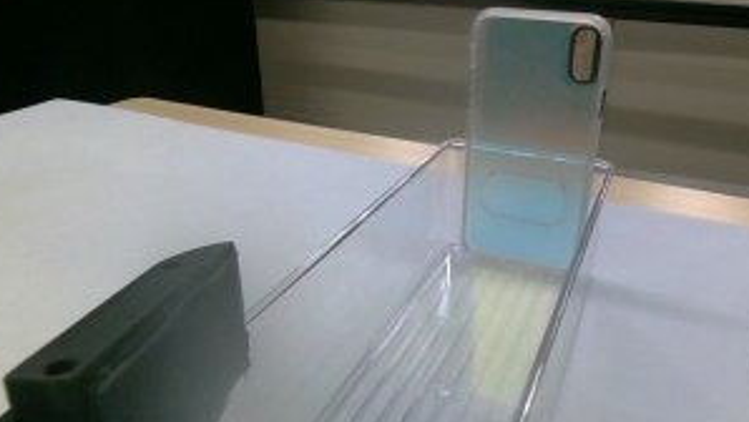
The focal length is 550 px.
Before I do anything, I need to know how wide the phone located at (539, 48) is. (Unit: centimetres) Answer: Around 7.2 cm.
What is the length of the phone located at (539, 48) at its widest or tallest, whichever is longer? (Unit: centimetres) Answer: Around 14.3 cm.
